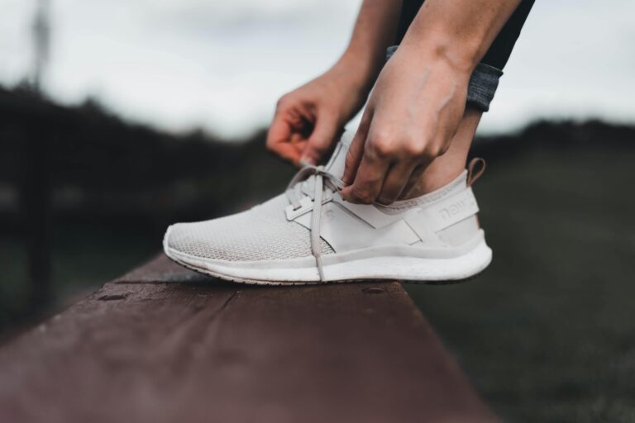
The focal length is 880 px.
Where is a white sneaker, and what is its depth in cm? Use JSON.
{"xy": [341, 235], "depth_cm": 73.3}
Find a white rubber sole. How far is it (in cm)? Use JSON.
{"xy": [350, 266], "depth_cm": 72.6}
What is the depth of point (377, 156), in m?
0.62
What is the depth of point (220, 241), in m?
0.72
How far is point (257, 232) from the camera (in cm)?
73.5
